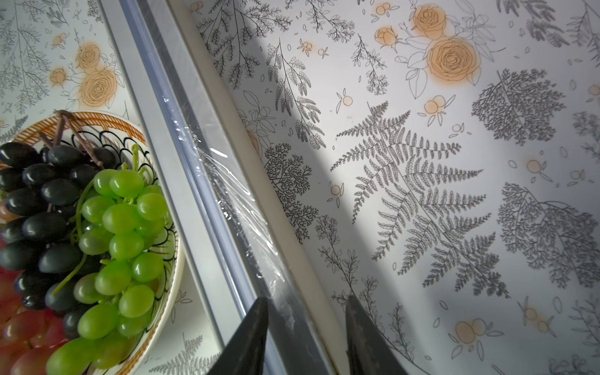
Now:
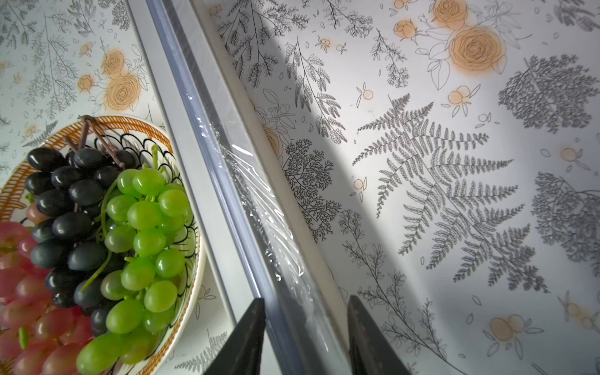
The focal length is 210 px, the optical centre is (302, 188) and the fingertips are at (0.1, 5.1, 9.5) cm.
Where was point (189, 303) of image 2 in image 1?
[166, 307]
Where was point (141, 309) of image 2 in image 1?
[116, 313]
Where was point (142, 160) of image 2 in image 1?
[123, 159]
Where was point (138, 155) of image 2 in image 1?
[118, 153]
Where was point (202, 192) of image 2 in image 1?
[180, 195]
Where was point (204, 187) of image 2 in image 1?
[182, 191]
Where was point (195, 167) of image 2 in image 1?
[173, 171]
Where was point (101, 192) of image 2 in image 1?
[77, 191]
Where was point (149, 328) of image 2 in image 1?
[124, 333]
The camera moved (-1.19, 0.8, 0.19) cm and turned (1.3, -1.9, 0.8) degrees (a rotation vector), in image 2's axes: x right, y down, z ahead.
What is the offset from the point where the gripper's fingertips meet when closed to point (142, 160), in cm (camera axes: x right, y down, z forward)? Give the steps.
Same point in image 1: (123, 159)
Lens distortion: small
Corrected for the turn = (123, 159) rotated by (-1.3, 1.9, -0.8) degrees = (135, 167)
Disparity in x = 135 − 142 = -7 px, too small to triangulate
Depth by eye ≈ 18.9 cm
Right of the camera ≈ -14.5 cm
Down from the camera ≈ -2.4 cm
From the fingertips = (right, down, depth) − fingertips = (-14.5, -2.4, 18.9) − (0.1, 5.1, 9.5) = (-14.6, -7.5, 9.4) cm
Between the fingers? no
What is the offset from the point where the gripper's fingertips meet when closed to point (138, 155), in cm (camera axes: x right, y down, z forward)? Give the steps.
Same point in image 1: (118, 153)
Lens distortion: small
Corrected for the turn = (118, 153) rotated by (-1.3, 1.9, -0.8) degrees = (130, 161)
Disparity in x = 130 − 138 = -8 px, too small to triangulate
Depth by eye ≈ 18.9 cm
Right of the camera ≈ -14.9 cm
Down from the camera ≈ -2.9 cm
From the fingertips = (right, down, depth) − fingertips = (-14.9, -2.9, 18.9) − (0.1, 5.1, 9.5) = (-15.0, -8.0, 9.4) cm
Between the fingers? no
